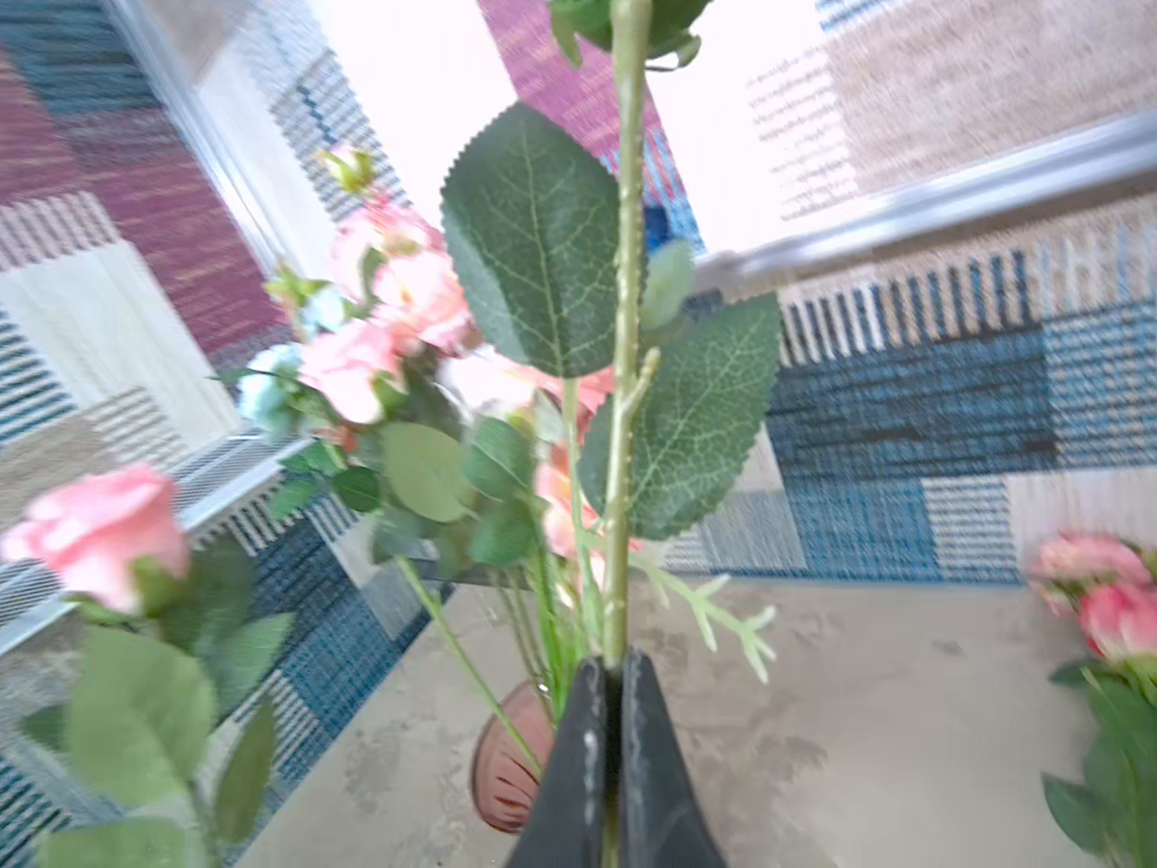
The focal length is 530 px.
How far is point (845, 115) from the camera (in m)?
0.418
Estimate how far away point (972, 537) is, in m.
0.540
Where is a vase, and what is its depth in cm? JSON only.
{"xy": [504, 781], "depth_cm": 32.3}
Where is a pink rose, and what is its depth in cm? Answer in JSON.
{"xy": [93, 525], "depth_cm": 20.0}
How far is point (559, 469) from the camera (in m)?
0.251
